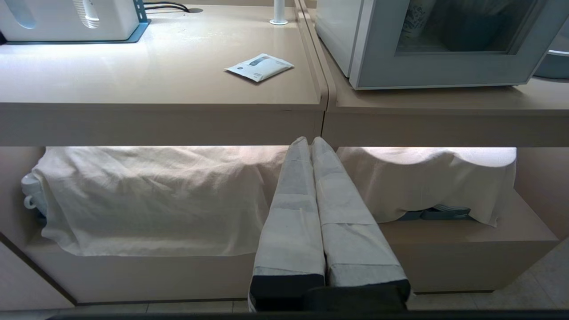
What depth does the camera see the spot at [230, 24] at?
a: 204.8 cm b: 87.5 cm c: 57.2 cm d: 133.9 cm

b: 87.5 cm

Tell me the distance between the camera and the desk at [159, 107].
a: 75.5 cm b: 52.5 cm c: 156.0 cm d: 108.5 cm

b: 52.5 cm

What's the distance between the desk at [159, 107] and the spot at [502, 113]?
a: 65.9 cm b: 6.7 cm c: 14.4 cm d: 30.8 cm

a: 65.9 cm

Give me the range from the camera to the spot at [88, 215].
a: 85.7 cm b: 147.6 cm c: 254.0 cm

a: 85.7 cm

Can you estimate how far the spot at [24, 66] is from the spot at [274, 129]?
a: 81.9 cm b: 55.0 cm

b: 55.0 cm

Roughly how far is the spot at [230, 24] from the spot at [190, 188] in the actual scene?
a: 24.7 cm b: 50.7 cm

b: 50.7 cm

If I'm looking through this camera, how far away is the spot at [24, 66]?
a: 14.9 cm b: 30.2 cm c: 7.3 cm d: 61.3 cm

d: 61.3 cm

